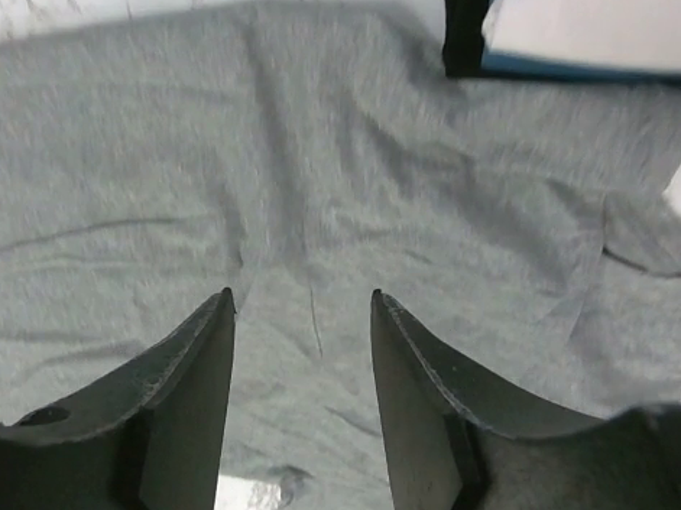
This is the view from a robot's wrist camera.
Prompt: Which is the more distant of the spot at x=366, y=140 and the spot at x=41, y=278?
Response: The spot at x=41, y=278 lies farther out.

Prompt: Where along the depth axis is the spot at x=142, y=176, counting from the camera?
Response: The spot at x=142, y=176 sits about 13.0 inches away.

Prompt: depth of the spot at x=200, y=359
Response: It's 4.0 inches away.

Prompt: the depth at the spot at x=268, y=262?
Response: The spot at x=268, y=262 sits about 13.2 inches away.

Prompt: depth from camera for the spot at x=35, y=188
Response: 13.7 inches or so.

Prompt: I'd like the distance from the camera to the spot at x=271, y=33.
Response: 11.6 inches from the camera.

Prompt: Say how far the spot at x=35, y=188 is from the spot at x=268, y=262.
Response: I get 6.3 inches.

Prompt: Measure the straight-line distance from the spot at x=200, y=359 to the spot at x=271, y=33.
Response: Looks like 9.3 inches.

